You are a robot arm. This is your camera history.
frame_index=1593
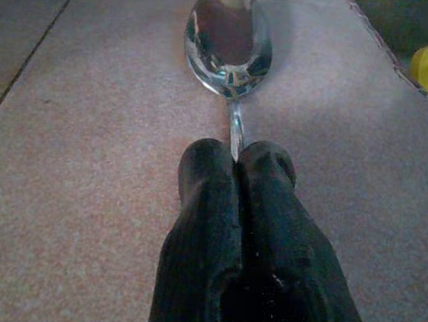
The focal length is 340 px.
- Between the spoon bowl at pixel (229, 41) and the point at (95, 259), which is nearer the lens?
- the point at (95, 259)
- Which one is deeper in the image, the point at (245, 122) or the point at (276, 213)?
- the point at (245, 122)
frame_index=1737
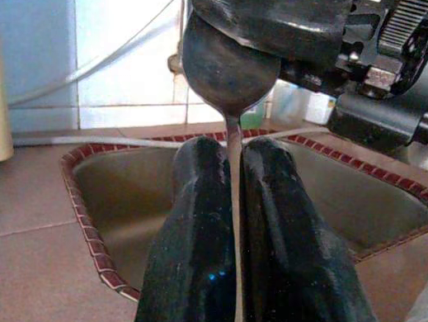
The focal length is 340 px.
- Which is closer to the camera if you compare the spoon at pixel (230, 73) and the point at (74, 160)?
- the spoon at pixel (230, 73)
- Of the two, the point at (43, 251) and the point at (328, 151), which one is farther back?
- the point at (328, 151)
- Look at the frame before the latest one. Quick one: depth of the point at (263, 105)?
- 144 mm
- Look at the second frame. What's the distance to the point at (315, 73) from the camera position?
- 125 mm
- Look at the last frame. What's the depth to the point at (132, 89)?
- 544 mm
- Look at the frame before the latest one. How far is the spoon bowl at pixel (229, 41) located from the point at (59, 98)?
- 78 mm
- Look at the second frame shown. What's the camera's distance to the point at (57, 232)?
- 269 mm
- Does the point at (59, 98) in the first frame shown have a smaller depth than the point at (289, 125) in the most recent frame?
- yes
